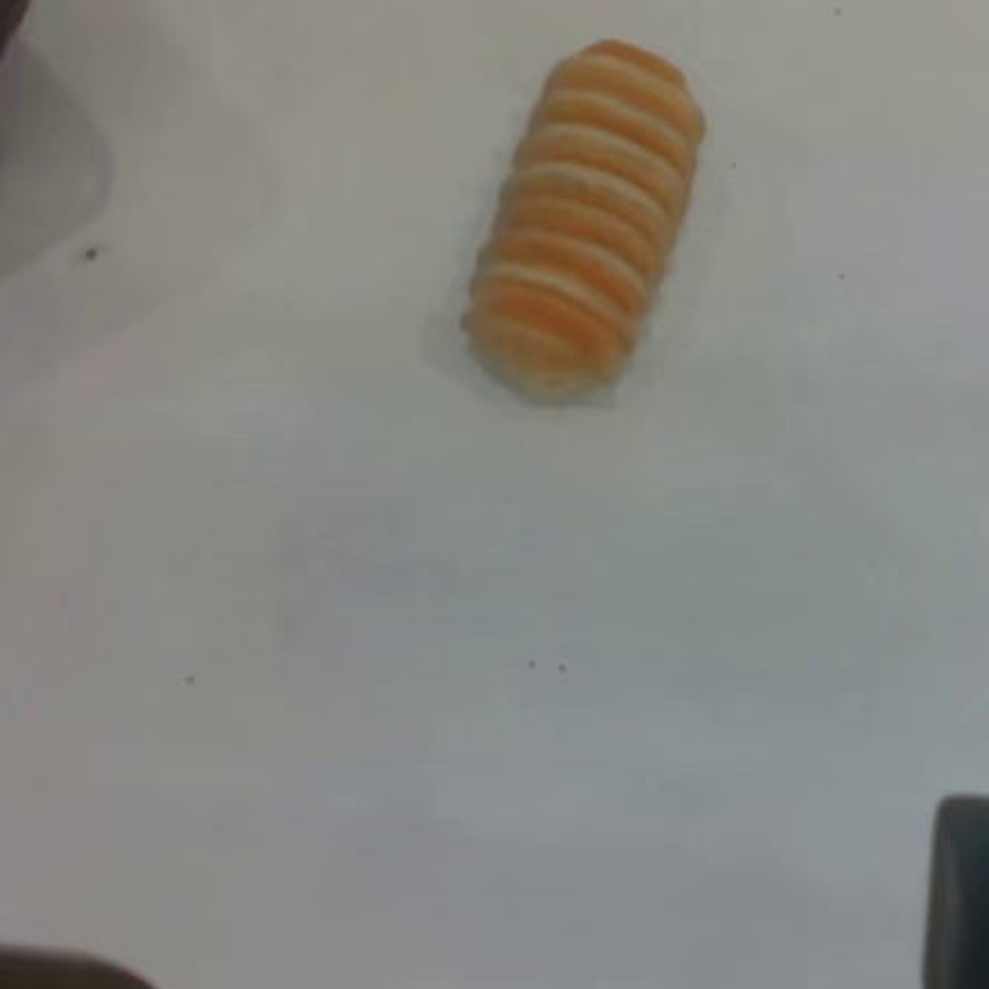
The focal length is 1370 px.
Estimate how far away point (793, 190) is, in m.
0.534
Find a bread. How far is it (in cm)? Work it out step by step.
Position in the image: (597, 193)
Edges: (505, 191), (668, 249)
Size in the image = sqrt((668 - 505)**2 + (249 - 191)**2) = 173 px
Actual size ~ 6.0 cm
Depth = focal length * actual size / size in the image = 1370 * 6.0 / 173 = 47.5 cm
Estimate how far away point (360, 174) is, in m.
0.521
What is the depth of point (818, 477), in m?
0.479
